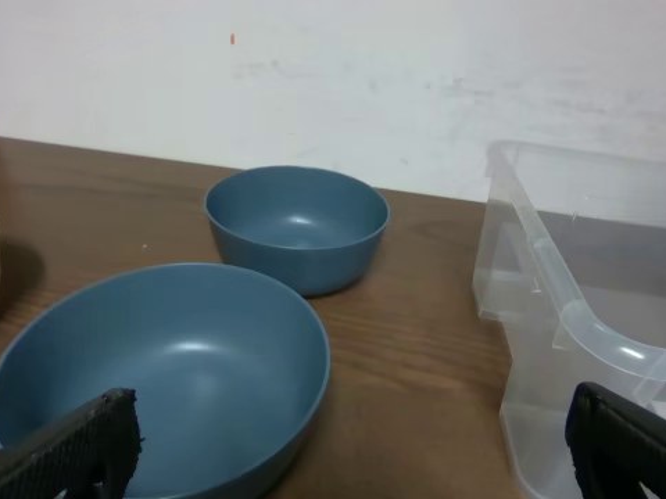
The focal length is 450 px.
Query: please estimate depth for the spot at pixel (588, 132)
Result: ~53.7 cm
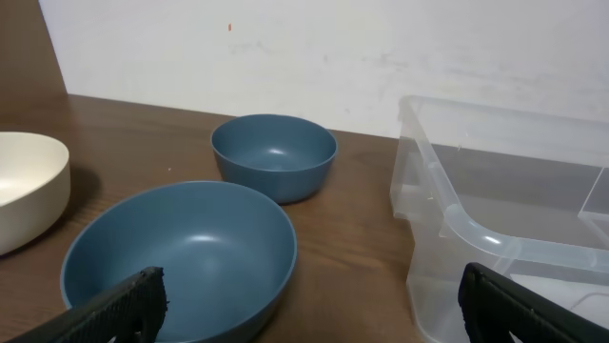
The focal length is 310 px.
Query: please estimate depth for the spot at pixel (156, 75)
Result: ~59.0 cm
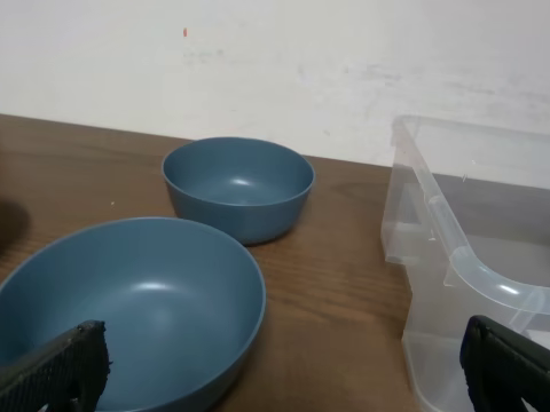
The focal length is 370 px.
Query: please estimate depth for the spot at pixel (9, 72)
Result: ~59.0 cm
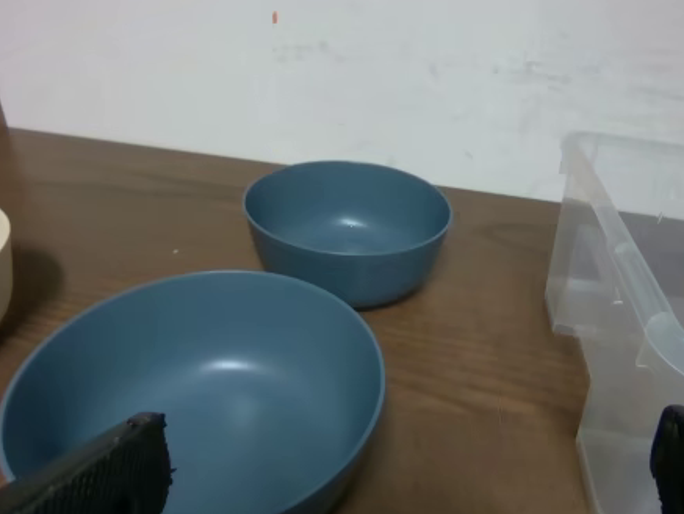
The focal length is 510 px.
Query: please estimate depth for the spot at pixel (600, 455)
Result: ~24.9 cm
